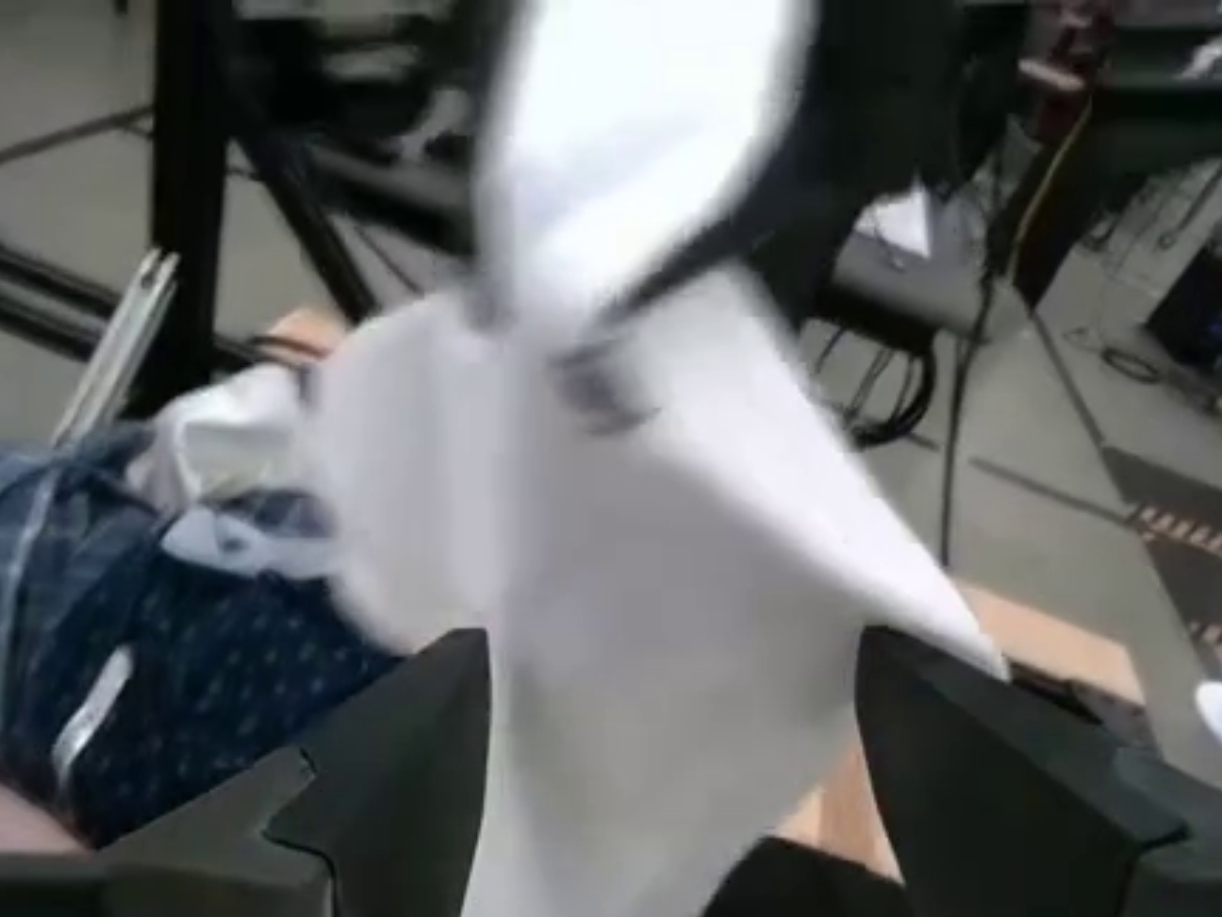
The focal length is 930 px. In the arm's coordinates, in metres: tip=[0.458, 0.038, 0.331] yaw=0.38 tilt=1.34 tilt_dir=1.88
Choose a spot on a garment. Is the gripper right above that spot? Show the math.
Garment: at (601, 539)
Where the gripper would land: (670, 673)
Gap right in the picture ≈ -0.014 m
Gap up in the picture ≈ -0.001 m
Picture right, in the arm's axes = (cos(yaw), sin(yaw)) = (cos(0.38), sin(0.38)) = (0.929, 0.371)
Picture up, in the arm's axes = (-sin(yaw), cos(yaw)) = (-0.371, 0.929)
Move = gap right * picture right + gap up * picture up = -0.014 * (0.929, 0.371) + (-0.001) * (-0.371, 0.929) = (-0.013, -0.006) m
Goal = tip + move = (0.458, 0.038) + (-0.013, -0.006) = (0.445, 0.032) m
Length of the move = sqrt((-0.013)^2 + (-0.006)^2) = 0.014 m
Lined up (within 0.02 m)? 0.014 < 0.02, so yes
